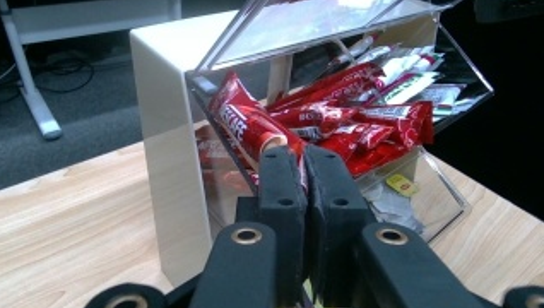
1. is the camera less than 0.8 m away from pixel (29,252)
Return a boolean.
true
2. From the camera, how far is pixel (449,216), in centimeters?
about 38.0 cm
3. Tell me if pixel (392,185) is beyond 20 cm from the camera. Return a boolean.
true
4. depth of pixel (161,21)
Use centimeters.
about 187.9 cm
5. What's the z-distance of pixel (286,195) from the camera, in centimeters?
about 8.1 cm
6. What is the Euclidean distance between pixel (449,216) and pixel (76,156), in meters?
about 1.385 m
